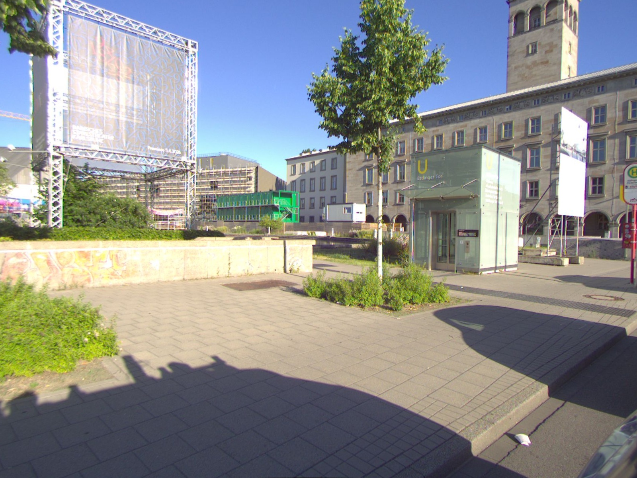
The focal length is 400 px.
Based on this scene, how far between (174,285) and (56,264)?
225 centimetres

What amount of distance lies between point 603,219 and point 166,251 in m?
58.1

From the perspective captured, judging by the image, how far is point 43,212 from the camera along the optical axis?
15388 millimetres

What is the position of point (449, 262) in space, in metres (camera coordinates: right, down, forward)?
(4.84, 0.85, 14.78)

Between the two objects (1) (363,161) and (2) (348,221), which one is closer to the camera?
(2) (348,221)

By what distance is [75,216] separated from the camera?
13622 millimetres

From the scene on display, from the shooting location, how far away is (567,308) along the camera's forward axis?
7.55 m

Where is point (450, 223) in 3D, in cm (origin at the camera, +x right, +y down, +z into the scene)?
(479, -55, 1454)

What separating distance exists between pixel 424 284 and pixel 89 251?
682cm

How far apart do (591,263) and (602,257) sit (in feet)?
18.4

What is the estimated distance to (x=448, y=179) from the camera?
1425cm

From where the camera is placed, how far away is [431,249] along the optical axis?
14757mm

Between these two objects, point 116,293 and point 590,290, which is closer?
point 116,293

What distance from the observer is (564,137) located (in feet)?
58.4

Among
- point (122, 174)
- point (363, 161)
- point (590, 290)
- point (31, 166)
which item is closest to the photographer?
point (590, 290)

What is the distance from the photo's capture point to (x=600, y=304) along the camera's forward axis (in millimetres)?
8096

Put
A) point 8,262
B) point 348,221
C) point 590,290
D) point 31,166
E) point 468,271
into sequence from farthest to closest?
point 348,221
point 31,166
point 468,271
point 590,290
point 8,262

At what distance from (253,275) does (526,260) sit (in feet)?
48.3

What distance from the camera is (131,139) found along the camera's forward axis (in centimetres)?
1467

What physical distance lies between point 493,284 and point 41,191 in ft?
52.1

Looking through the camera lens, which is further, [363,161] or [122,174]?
[363,161]

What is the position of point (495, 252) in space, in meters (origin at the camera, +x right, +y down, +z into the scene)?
(6.23, 0.46, 14.08)

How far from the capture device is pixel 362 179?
248 ft
